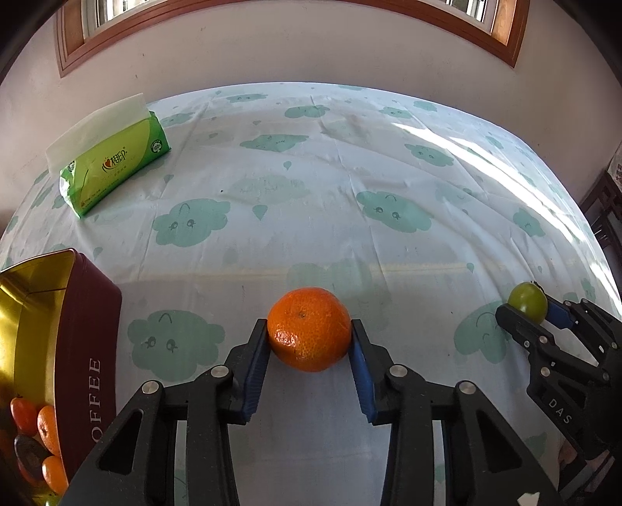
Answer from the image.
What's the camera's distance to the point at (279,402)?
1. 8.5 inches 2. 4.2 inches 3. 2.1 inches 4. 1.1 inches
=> 2
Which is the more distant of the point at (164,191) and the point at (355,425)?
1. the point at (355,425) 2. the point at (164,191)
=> 2
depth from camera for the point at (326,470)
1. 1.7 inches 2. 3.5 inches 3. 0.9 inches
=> 2
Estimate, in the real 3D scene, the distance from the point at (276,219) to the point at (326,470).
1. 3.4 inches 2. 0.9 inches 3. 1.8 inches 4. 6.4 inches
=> 4
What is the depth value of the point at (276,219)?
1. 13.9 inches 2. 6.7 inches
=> 2
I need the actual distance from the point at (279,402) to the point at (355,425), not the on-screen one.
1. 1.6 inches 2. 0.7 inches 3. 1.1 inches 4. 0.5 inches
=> 1
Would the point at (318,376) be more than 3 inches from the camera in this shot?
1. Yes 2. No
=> 1
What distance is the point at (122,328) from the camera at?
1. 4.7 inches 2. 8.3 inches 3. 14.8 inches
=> 1
